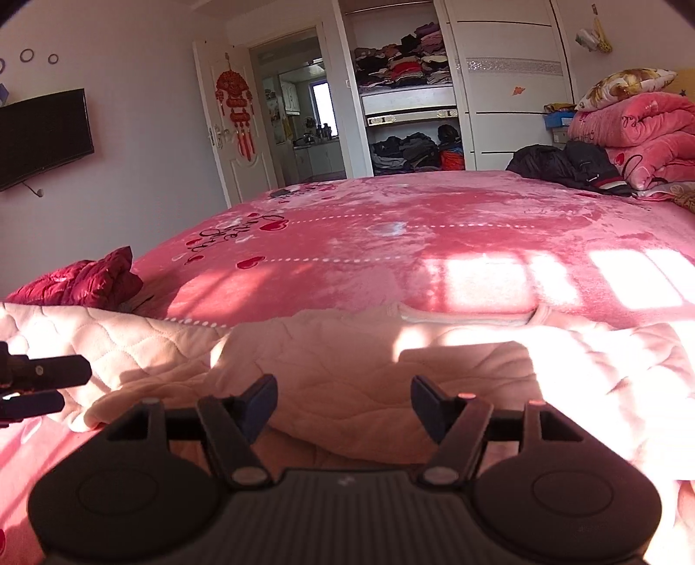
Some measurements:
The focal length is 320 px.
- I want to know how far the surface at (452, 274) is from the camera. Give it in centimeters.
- 37.9 cm
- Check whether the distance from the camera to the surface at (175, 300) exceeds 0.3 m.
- yes
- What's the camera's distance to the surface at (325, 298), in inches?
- 15.0 in
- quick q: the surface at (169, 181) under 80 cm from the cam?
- no
